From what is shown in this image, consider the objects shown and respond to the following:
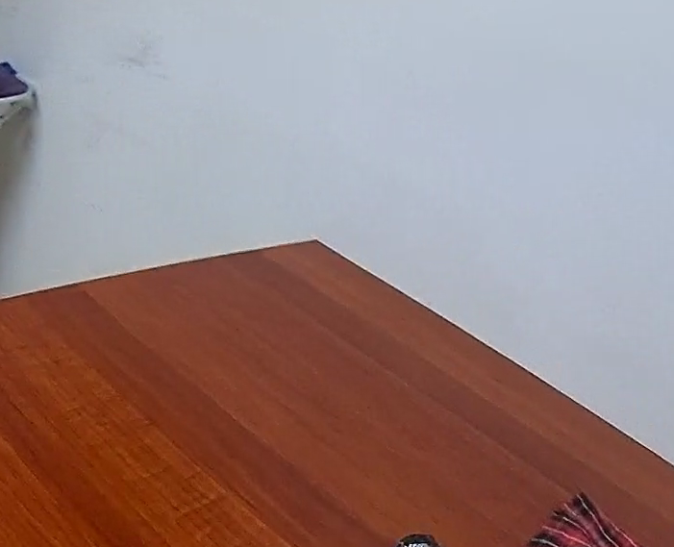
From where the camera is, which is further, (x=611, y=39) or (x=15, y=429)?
(x=611, y=39)

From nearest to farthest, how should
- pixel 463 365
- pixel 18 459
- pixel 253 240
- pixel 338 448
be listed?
1. pixel 18 459
2. pixel 338 448
3. pixel 463 365
4. pixel 253 240

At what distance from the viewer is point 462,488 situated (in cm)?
57.7

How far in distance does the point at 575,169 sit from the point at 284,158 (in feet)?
1.289

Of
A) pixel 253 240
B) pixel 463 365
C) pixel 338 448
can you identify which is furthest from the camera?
pixel 253 240

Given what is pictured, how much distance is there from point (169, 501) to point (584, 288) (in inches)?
18.86

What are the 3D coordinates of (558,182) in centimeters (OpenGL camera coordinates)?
(22.9, 10.1, -73.6)

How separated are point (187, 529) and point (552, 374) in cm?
46.6

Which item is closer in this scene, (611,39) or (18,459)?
(18,459)

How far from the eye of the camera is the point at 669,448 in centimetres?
69.3

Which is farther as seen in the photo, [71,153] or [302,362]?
[71,153]

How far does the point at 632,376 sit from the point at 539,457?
0.489 ft

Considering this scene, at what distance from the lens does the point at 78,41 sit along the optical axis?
3.900ft

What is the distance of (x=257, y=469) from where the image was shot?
52.6cm

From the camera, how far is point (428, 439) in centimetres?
62.4

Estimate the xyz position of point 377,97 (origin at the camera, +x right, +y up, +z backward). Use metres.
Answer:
(0.045, 0.212, -0.856)

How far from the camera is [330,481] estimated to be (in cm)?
53.7

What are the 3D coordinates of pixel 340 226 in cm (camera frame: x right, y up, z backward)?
(0.4, 5.9, -91.5)

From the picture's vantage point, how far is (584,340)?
74.0cm

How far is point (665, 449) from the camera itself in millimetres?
695

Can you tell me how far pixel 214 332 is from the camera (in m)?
0.678

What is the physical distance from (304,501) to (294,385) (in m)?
0.147

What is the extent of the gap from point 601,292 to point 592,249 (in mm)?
46
